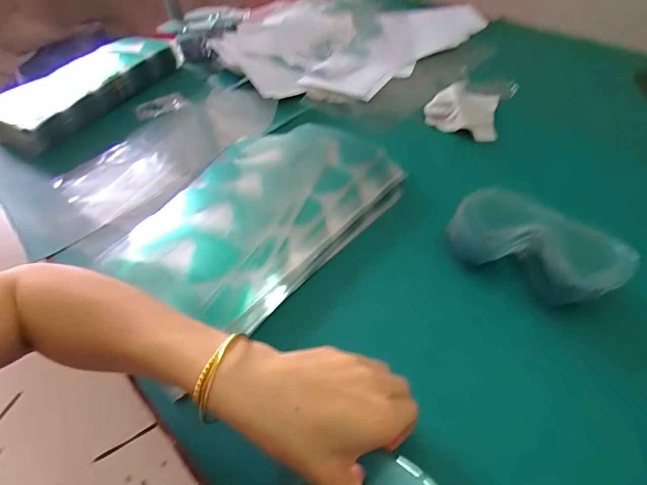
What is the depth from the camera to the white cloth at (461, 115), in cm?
58.5
